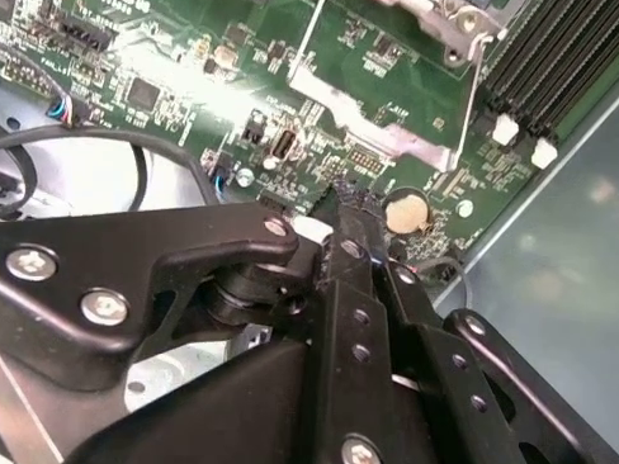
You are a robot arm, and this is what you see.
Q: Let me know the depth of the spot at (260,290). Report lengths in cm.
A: About 11.0 cm from the camera.
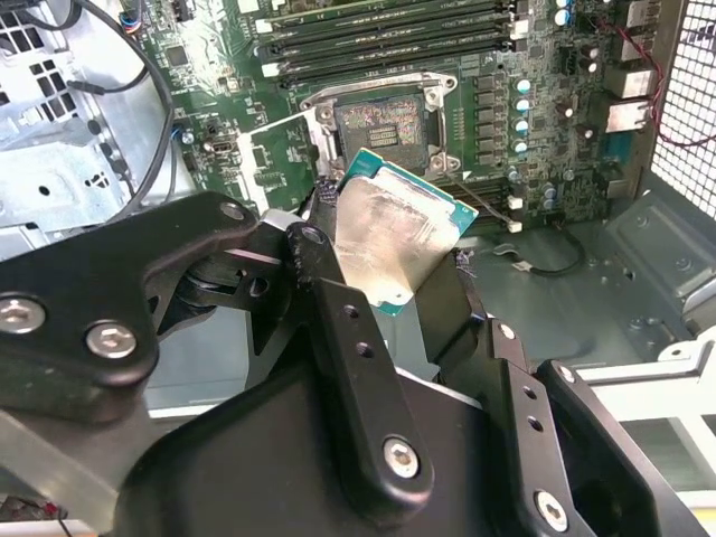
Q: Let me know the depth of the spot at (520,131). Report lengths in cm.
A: About 29.6 cm from the camera.
